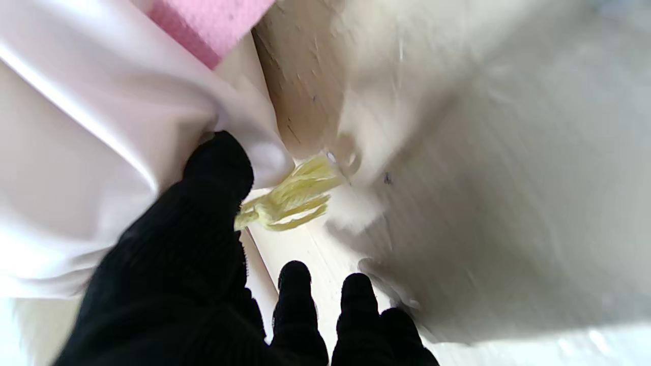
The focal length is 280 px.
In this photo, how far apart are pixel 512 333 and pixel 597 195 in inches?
2.35

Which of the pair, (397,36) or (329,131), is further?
(329,131)

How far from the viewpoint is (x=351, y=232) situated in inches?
6.87

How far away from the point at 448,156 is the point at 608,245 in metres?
0.047

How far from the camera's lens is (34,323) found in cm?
32.3

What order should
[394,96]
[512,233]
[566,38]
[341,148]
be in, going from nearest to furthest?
[566,38] → [512,233] → [394,96] → [341,148]

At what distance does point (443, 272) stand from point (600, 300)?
0.050m

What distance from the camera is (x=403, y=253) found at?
137 mm

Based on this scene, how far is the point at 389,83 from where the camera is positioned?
0.109 metres

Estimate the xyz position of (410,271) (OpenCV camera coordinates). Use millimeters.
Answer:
(49, 41, 137)

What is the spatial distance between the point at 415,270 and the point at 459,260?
2.9 centimetres

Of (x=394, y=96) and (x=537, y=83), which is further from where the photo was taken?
(x=394, y=96)

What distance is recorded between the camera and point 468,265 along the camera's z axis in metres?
0.106

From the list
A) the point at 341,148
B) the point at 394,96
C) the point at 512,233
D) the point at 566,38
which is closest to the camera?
the point at 566,38

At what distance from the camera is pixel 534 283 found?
86 millimetres

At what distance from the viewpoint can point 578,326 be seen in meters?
0.079

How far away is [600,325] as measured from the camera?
0.074 metres

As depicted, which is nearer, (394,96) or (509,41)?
(509,41)

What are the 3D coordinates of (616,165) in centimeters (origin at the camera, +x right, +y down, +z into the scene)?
(6.9, -0.5, 6.2)

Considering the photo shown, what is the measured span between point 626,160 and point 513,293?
0.053 metres

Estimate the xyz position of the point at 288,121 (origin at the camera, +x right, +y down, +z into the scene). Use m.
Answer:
(-0.017, -0.048, 0.201)

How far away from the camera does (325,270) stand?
9.21 inches
